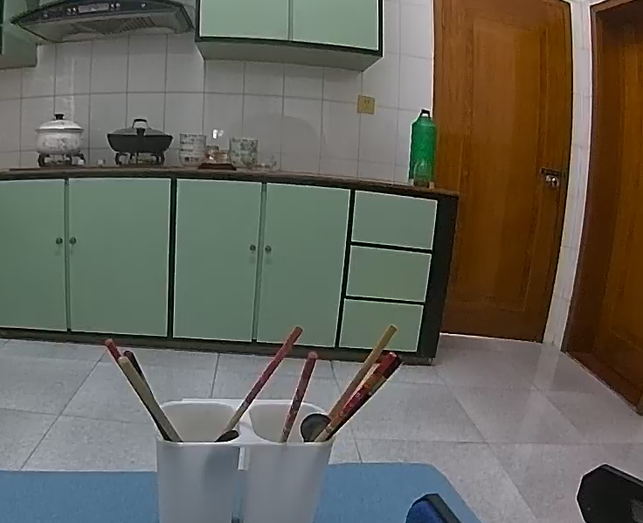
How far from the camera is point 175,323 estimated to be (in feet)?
7.308

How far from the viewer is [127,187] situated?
209.2cm

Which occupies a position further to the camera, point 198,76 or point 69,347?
point 198,76

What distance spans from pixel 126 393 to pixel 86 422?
0.252 metres

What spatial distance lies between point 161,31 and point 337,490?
8.234 ft

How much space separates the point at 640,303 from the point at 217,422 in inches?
104.45

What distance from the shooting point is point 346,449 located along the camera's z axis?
1.609 metres

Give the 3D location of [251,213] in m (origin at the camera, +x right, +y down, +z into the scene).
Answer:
(-0.281, -0.194, 2.174)

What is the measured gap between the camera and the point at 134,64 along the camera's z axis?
2.484 metres

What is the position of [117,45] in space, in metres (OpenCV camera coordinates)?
(-0.964, -1.141, 2.454)

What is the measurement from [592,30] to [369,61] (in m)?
1.461

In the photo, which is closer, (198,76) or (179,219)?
(179,219)

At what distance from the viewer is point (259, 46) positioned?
7.295 ft

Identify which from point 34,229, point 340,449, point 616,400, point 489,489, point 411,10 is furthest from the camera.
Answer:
point 411,10

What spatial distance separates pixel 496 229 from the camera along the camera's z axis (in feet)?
9.428

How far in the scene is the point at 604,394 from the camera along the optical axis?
2.339 m

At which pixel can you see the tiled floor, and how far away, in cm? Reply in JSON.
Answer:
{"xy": [49, 399], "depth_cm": 163.8}

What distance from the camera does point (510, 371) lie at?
2.482 metres
